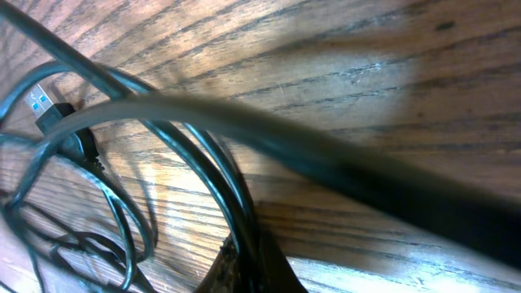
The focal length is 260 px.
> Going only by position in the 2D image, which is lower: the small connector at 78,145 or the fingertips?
The fingertips.
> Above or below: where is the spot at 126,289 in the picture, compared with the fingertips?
Below.
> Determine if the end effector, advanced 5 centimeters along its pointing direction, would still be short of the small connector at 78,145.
No.
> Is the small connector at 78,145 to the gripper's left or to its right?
Left.
